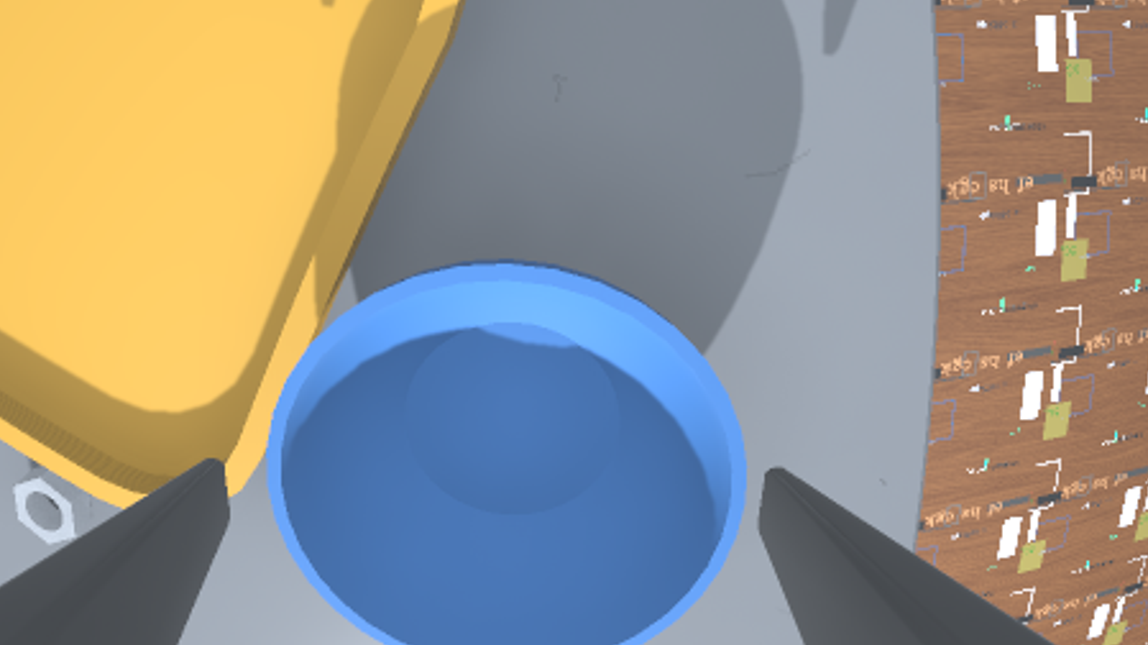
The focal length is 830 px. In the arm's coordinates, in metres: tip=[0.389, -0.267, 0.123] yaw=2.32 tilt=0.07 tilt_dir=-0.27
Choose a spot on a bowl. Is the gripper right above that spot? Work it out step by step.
Bowl: at (507, 469)
Spot straight below the gripper: (506, 403)
Offset right in the picture ≈ 0.001 m
Offset up in the picture ≈ -0.017 m
Picture right, in the arm's axes = (cos(yaw), sin(yaw)) = (cos(2.32), sin(2.32)) = (-0.681, 0.732)
Picture up, in the arm's axes = (-sin(yaw), cos(yaw)) = (-0.732, -0.681)
Move = offset right × picture right + offset up × picture up = 0.001 × (-0.681, 0.732) + (-0.017) × (-0.732, -0.681) = (0.012, 0.012) m
Target = tip + move = (0.389, -0.267) + (0.012, 0.012) = (0.401, -0.255) m
Distance to move = √(0.012² + 0.012²) = 0.017 m
Lined up (within 0.02 m)? 0.017 < 0.02, so yes
